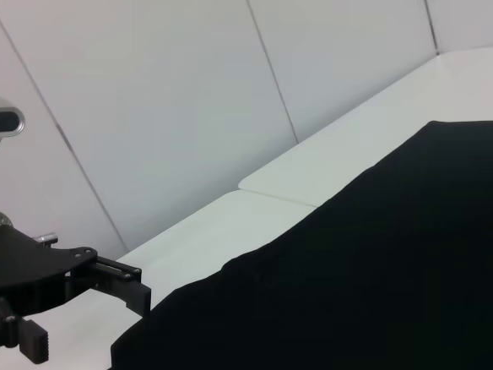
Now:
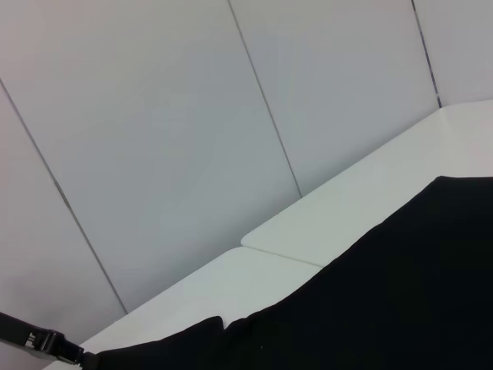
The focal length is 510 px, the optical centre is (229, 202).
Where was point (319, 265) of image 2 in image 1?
[313, 205]
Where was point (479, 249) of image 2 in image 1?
[466, 187]
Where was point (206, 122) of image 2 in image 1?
[205, 66]
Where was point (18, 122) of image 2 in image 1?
[18, 63]
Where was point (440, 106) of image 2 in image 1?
[437, 53]
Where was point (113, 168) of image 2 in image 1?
[113, 111]
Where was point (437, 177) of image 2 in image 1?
[429, 122]
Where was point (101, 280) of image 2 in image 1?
[103, 220]
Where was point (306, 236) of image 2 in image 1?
[302, 179]
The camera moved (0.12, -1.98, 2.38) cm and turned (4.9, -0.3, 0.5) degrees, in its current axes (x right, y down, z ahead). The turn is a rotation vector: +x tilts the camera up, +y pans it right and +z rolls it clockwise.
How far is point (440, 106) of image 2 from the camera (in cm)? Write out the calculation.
In image 1: (437, 53)
Lens distortion: small
Without the rotation = (437, 53) rotated by (-4.9, 0.3, -0.5) degrees = (435, 97)
Parallax in y = 97 - 106 = -9 px, too small to triangulate
Depth by eye ≈ 110.8 cm
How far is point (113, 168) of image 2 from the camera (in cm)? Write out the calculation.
In image 1: (113, 111)
Lens distortion: small
Without the rotation = (113, 111) rotated by (-4.9, 0.3, -0.5) degrees = (117, 157)
Parallax in y = 157 - 168 = -11 px
Pixels from centre = 157 - 202 = -45 px
Depth = (focal length × move down - pixels from centre × move ahead) / parallax = (510 × (-1.98) - (-45) × 2.38) / (-11) = (-1009.8 - (-107.1)) / (-11) = -902.7 / (-11) = 82.1 cm
